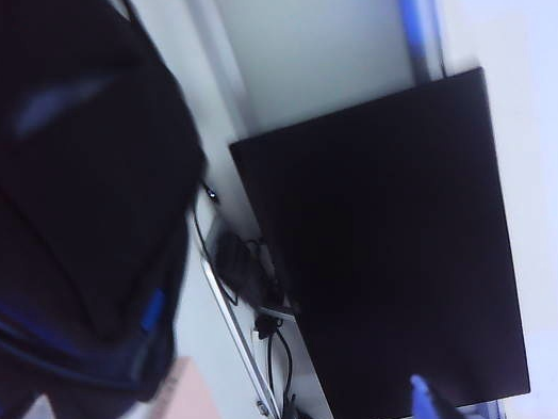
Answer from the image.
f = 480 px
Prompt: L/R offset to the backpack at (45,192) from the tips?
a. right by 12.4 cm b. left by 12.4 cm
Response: b

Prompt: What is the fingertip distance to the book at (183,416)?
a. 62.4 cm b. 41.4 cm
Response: b

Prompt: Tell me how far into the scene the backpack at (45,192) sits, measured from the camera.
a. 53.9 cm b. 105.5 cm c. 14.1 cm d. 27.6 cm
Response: d

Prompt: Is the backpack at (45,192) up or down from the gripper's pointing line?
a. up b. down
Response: b

